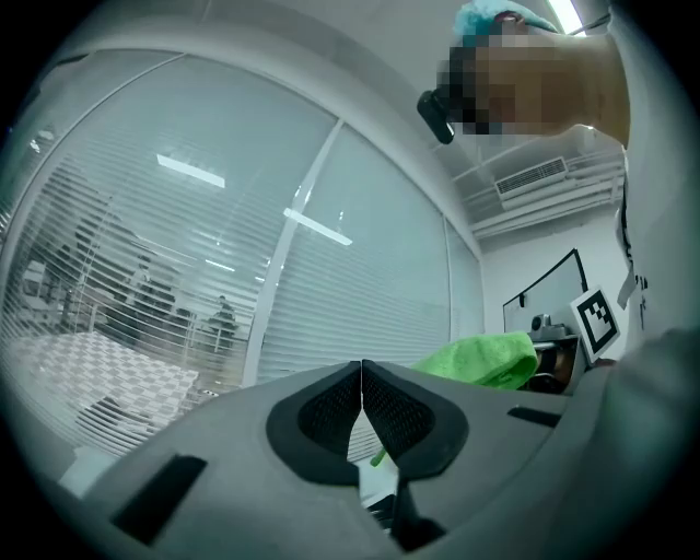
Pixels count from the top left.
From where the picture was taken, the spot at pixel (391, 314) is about 0.68 m away.
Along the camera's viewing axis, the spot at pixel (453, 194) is 1.65 m out.
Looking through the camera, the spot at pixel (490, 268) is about 1.84 m away.
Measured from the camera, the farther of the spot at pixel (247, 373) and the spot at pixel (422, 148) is the spot at pixel (422, 148).
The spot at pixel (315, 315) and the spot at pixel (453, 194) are 2.05 m apart.
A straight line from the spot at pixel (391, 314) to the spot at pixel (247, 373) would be 0.54 m long.
